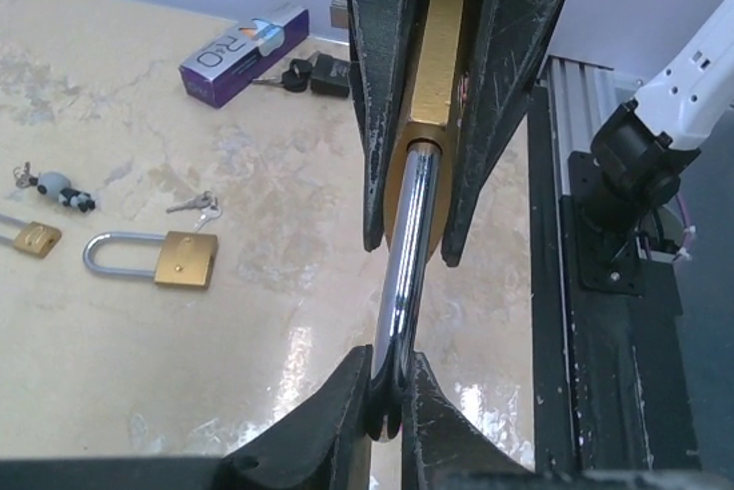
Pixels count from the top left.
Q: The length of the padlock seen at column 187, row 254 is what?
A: It's about 119 millimeters long.
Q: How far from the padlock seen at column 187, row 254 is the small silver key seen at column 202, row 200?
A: Approximately 76 millimeters.
